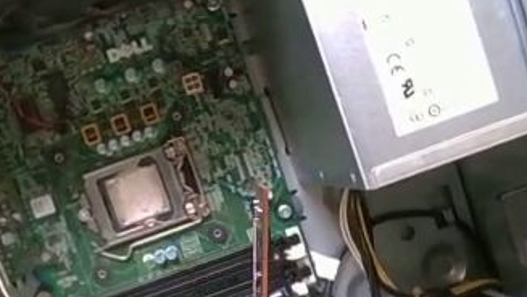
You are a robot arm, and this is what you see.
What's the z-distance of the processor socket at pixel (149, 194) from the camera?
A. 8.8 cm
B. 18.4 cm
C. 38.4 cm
C. 38.4 cm
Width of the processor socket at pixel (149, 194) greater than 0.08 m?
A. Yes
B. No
B. No
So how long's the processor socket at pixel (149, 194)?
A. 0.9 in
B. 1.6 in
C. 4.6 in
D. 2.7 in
D. 2.7 in
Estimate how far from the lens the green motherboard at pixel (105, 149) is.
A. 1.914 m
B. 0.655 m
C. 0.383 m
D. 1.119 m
C. 0.383 m
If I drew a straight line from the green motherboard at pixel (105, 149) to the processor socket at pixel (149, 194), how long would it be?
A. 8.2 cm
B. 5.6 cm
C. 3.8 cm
C. 3.8 cm
